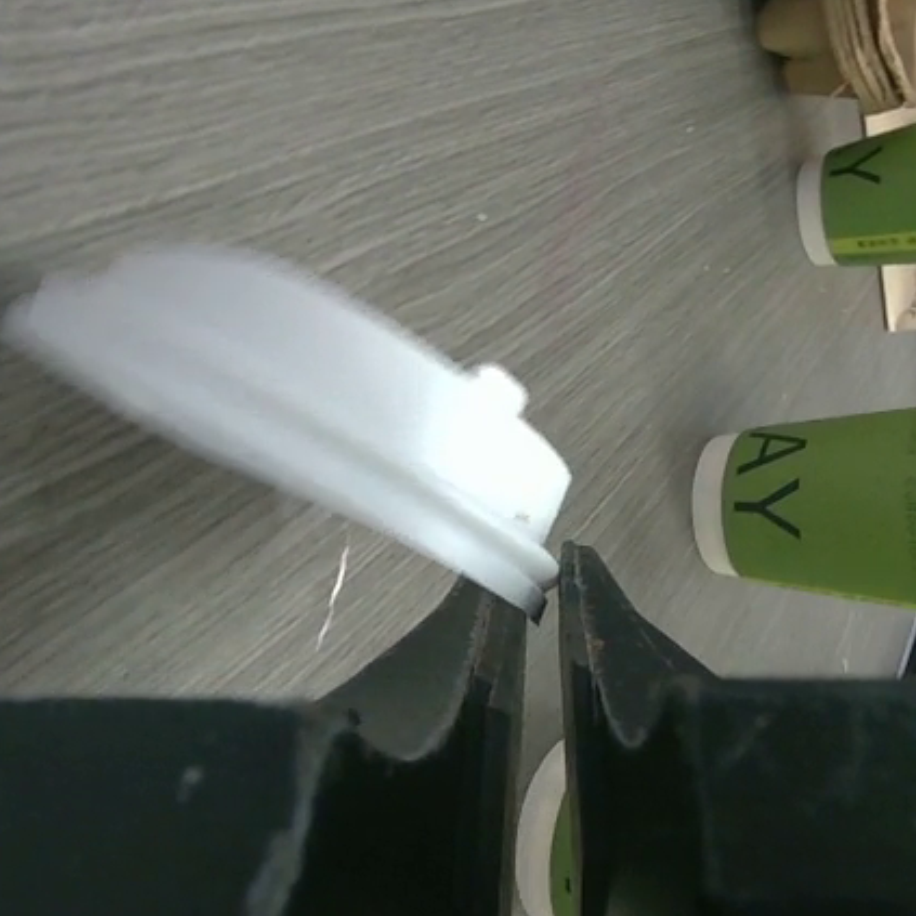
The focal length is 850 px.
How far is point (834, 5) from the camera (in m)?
0.380
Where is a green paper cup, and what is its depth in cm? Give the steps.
Location: (899, 507)
Edges: (855, 416), (876, 601)
Apparent size = √((876 - 855)² + (601 - 416)²) = 186 px
True size ≈ 7.0 cm
Depth = focal length · true size / apparent size = 850 · 7.0 / 186 = 32.0 cm
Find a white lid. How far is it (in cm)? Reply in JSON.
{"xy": [462, 481], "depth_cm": 11.5}
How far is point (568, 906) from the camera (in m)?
0.236
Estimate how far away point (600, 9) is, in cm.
29.7
